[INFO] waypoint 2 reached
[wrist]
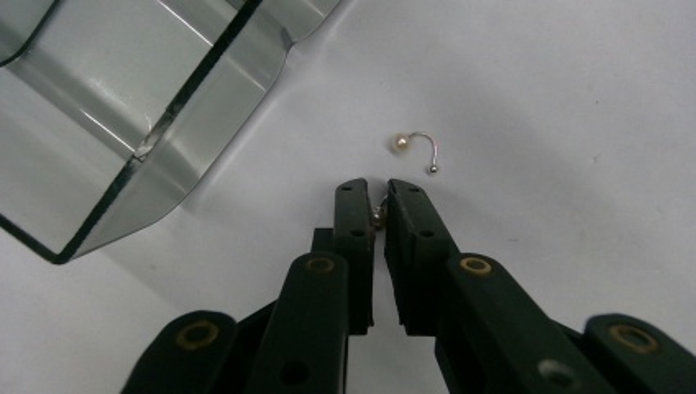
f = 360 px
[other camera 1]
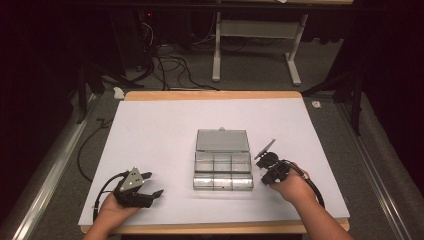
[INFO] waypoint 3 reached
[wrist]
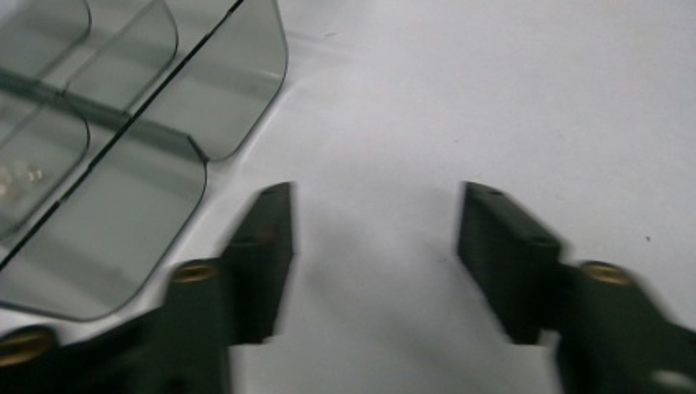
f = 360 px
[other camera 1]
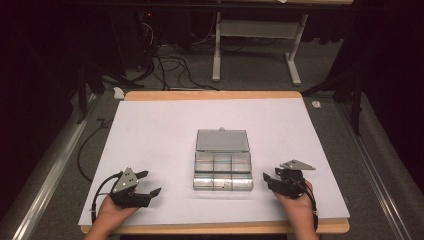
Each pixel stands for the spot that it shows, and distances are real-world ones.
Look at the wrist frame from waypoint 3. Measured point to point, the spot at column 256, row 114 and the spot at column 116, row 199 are 2.4 inches apart.
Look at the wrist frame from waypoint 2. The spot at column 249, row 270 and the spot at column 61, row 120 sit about 2.8 inches from each other.
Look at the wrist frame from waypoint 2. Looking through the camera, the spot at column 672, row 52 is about 4.1 inches away.
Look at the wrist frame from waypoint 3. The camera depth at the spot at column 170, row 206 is 5.1 inches.
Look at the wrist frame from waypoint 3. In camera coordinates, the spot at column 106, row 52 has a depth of 6.9 inches.
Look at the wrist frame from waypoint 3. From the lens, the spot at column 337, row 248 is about 4.6 inches away.
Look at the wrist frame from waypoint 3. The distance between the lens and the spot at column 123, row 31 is 7.2 inches.
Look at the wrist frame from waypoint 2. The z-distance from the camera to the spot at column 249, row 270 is 4.4 inches.
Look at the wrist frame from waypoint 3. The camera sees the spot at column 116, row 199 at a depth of 4.9 inches.
